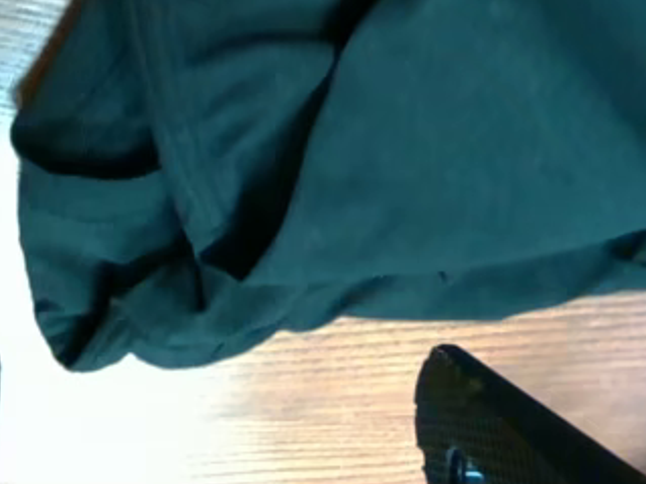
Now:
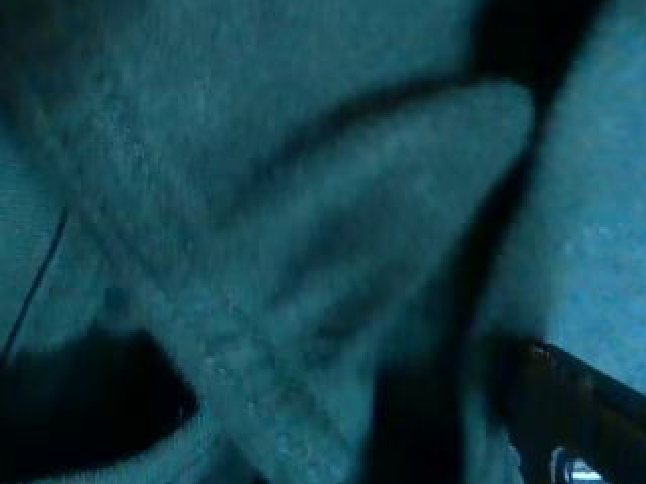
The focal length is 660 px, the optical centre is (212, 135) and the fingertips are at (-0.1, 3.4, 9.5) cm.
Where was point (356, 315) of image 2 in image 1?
[237, 134]
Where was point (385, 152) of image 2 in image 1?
[266, 58]
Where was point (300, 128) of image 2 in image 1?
[233, 37]
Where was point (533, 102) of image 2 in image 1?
[334, 52]
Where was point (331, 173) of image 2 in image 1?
[241, 61]
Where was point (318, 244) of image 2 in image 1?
[229, 92]
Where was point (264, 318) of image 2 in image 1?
[197, 123]
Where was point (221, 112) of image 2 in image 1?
[202, 20]
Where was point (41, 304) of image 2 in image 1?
[96, 98]
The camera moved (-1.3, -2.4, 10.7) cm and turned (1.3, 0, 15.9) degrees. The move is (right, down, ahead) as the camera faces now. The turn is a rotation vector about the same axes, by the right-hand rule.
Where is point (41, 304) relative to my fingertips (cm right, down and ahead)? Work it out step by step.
In image 1: (96, 98)
Lens distortion: small
Without the rotation = (96, 98) rotated by (-1.3, 0, -15.9) degrees = (92, 146)
Parallax in y = 146 - 304 = -158 px
Pixels from centre = 146 - 135 = 11 px
Depth = (focal length · move down - pixels from centre · move ahead) / parallax = (660 · (-2.4) - 11 · 10.7) / (-158) = (-1584 - 117.7) / (-158) = -1701.7 / (-158) = 10.8 cm
Right of the camera = (x - centre x) · depth / focal length = (41 - 212) · 10.8 / 660 = -2.8 cm
Down from the camera = (y - centre y) · depth / focal length = (304 - 135) · 10.8 / 660 = 2.8 cm
Offset = (right, down, depth) - fingertips = (-2.8, 2.8, 10.8) - (-0.1, 3.4, 9.5) = (-2.7, -0.6, 1.3) cm
Between the fingers? maybe
